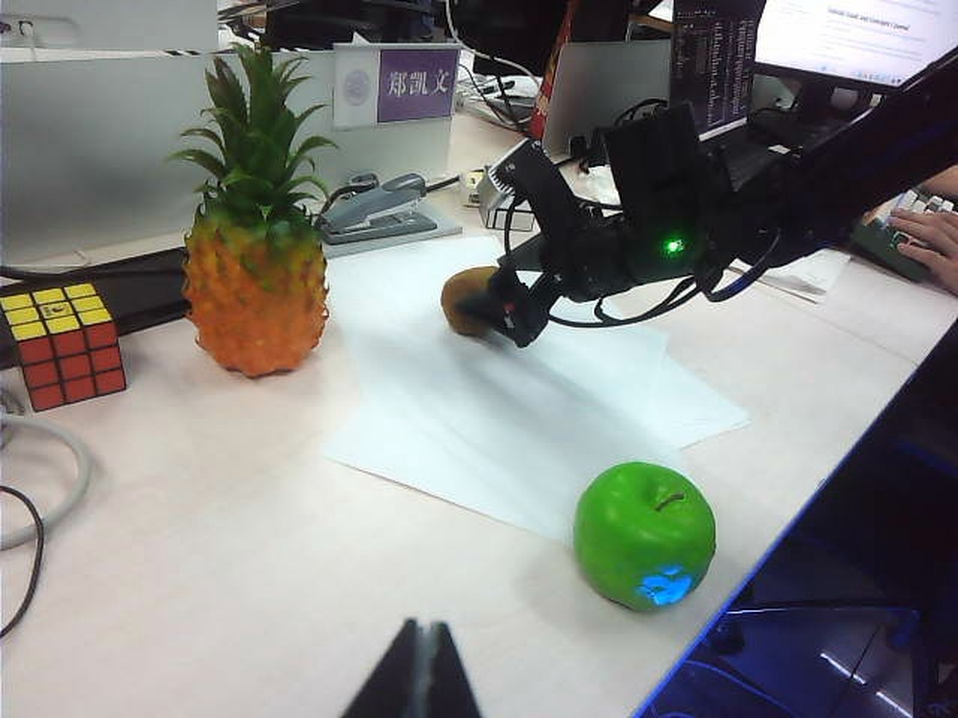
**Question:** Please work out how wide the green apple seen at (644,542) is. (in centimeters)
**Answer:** The green apple seen at (644,542): about 7.7 cm.

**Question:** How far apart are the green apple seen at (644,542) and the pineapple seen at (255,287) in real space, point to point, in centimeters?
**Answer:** Around 30.2 cm, point to point.

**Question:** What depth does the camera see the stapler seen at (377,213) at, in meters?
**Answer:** Its depth is about 0.726 m.

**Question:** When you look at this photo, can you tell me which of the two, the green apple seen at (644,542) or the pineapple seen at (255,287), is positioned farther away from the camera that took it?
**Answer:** The pineapple sits farther back.

